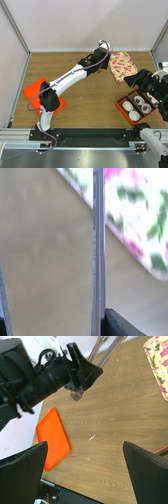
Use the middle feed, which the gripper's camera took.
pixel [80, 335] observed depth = 36 centimeters.
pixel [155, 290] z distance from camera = 39 centimeters.
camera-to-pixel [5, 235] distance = 38 centimeters.
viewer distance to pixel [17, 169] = 40 centimeters.
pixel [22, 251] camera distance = 38 centimeters.
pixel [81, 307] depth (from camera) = 37 centimeters.
